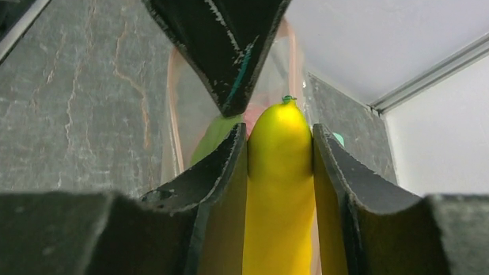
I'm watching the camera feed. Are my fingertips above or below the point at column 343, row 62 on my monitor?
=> below
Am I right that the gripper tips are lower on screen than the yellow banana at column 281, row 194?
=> no
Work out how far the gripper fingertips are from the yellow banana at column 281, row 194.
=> 0.030m
